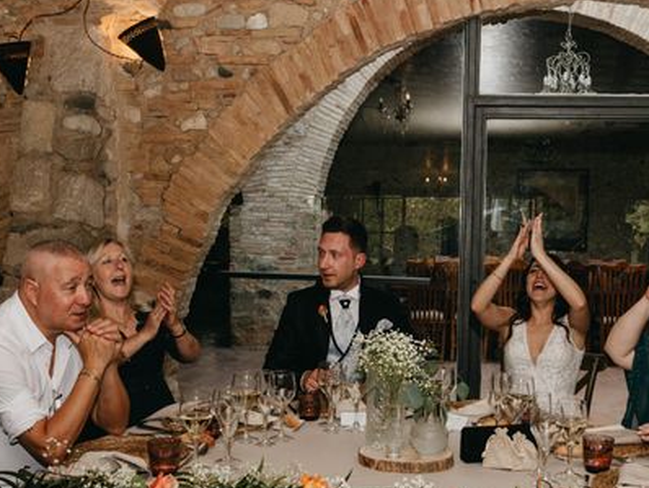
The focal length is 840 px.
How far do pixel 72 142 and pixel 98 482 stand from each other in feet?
10.7

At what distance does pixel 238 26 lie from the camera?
511 cm

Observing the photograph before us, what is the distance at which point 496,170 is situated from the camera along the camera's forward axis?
5.04 m

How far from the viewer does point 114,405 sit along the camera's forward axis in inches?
114

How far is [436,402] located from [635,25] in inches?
147

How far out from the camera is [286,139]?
9.60m

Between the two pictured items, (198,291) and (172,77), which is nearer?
(172,77)

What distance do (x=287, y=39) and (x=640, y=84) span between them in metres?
2.07

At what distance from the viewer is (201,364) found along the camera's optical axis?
8997 mm

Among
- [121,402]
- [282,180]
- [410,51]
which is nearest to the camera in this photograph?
[121,402]

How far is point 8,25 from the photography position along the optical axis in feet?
18.0

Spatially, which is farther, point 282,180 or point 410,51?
point 282,180

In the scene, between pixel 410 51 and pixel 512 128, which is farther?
pixel 410 51

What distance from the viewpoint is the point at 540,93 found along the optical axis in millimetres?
4893

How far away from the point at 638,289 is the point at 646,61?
1474 millimetres

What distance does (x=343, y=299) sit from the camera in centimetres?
408

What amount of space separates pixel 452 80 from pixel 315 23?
225 inches

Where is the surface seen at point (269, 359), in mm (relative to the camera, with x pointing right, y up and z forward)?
(-265, -568, 4134)

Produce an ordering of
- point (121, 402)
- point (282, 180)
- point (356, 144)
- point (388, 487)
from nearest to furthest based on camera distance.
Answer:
1. point (388, 487)
2. point (121, 402)
3. point (282, 180)
4. point (356, 144)

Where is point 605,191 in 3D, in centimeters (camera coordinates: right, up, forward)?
(168, 31, 496)

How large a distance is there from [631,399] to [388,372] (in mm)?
1392

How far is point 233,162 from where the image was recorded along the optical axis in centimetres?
510

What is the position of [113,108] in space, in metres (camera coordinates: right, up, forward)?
(-1.25, 0.80, 5.21)
